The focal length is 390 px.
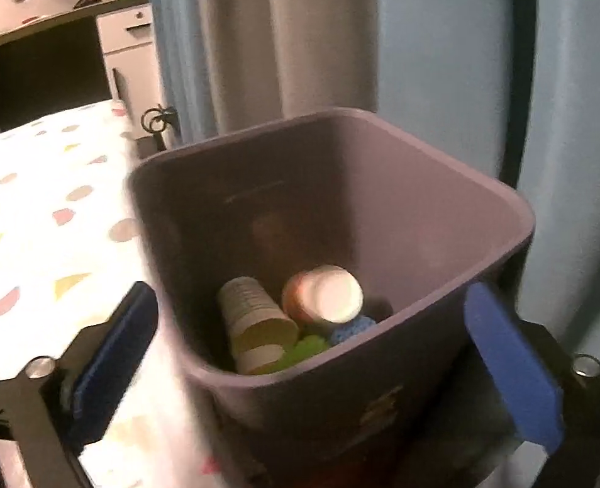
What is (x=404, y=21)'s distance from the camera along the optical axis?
0.260m

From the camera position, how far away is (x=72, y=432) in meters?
0.062

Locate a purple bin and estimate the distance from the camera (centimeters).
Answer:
(345, 160), 38.8 centimeters

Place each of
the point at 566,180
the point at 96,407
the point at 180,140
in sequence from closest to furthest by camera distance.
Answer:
the point at 96,407 → the point at 566,180 → the point at 180,140

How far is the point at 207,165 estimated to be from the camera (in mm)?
335

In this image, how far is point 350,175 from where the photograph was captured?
396 mm

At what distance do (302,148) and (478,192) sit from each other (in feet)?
0.589

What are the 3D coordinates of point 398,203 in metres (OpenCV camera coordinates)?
(0.090, -0.036, 0.349)

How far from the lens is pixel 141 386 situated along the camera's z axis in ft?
0.637

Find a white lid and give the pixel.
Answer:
(323, 292)

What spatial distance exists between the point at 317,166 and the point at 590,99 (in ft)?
0.912

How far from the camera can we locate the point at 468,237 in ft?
0.913

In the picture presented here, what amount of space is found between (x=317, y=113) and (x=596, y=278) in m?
0.285

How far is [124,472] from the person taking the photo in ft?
0.505

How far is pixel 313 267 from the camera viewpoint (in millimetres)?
459

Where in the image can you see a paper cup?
(250, 317)

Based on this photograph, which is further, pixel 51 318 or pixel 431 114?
pixel 431 114

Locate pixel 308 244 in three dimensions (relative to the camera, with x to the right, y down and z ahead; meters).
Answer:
(0.009, 0.001, 0.436)

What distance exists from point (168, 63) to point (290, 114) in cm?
85.4

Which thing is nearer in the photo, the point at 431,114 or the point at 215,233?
the point at 431,114
